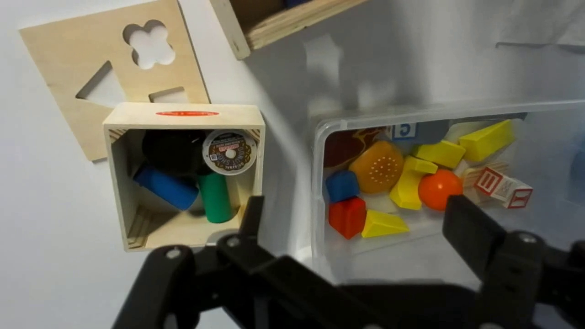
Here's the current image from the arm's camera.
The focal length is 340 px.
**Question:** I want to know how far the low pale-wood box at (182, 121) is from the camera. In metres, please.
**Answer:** 0.287 metres

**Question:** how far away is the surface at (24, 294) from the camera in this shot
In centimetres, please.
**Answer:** 39.2 centimetres

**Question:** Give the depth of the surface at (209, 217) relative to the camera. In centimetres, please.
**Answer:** 37.1 centimetres

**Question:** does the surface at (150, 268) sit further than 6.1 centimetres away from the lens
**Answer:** Yep

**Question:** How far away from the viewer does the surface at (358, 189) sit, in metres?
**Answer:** 0.400 metres

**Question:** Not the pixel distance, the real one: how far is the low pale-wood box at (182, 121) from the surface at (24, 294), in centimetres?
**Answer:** 30.7 centimetres

